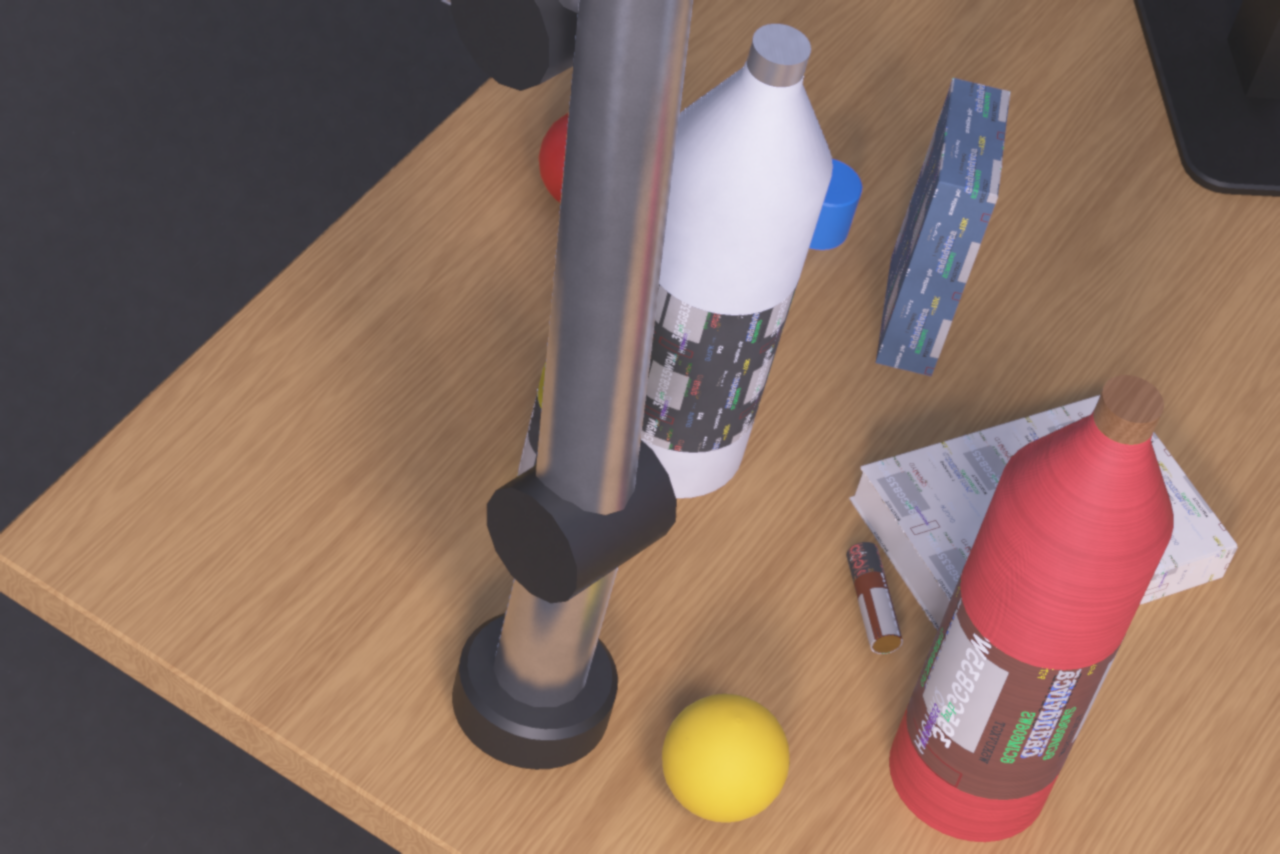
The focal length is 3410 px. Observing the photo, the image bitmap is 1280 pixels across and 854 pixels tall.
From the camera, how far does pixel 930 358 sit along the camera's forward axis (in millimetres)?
2017

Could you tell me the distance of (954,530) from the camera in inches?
75.41

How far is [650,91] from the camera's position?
1.483 metres

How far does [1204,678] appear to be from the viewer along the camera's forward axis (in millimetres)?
1916

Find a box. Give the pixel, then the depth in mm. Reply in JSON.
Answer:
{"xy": [943, 226], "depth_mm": 1937}

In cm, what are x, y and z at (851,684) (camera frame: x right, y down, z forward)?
(11.6, 14.1, 186.8)

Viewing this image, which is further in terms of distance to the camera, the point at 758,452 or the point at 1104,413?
the point at 758,452

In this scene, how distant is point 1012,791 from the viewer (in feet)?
5.840

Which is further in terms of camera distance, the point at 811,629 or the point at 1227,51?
the point at 1227,51

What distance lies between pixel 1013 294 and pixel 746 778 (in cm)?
46.2

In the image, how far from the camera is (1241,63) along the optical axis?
2239mm

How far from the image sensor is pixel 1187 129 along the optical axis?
2.199 metres

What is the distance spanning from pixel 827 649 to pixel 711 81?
0.446 m

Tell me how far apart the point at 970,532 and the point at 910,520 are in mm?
35

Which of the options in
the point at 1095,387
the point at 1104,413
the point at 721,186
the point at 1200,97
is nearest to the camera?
the point at 1104,413

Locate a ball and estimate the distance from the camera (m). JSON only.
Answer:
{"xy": [725, 758], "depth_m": 1.745}

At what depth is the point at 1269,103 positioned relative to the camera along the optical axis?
7.318ft

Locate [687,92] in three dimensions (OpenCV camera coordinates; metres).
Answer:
(0.030, -0.211, 2.152)

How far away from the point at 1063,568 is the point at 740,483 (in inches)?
13.42
